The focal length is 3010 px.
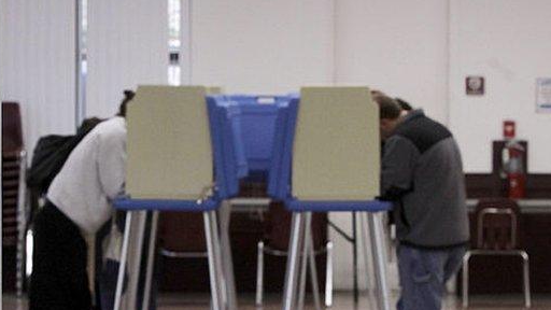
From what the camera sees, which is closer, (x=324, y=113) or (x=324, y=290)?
(x=324, y=113)

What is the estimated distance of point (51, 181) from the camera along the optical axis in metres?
14.4

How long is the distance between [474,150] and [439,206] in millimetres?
9322

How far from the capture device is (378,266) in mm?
13661

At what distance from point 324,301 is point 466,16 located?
2577 mm

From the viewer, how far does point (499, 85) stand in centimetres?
2303

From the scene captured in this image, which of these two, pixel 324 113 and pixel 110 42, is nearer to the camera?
pixel 324 113

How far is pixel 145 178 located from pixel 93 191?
42 cm

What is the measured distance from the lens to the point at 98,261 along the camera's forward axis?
18718mm

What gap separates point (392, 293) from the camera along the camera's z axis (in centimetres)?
2274

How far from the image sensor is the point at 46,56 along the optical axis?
75.1ft

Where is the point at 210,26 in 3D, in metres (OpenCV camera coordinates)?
(-0.50, -0.98, 22.94)

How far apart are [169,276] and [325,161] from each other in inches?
370

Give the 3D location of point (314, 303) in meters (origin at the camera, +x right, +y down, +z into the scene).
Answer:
(0.26, 0.99, 20.20)

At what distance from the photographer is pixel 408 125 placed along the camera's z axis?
13979 mm

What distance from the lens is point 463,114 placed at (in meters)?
23.0

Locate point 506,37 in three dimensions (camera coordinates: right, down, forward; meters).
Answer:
(1.77, -0.90, 23.06)

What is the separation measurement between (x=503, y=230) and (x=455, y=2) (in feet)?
7.28

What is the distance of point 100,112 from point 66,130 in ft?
0.98

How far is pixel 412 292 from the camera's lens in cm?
1404

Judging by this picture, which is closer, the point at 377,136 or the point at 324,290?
the point at 377,136
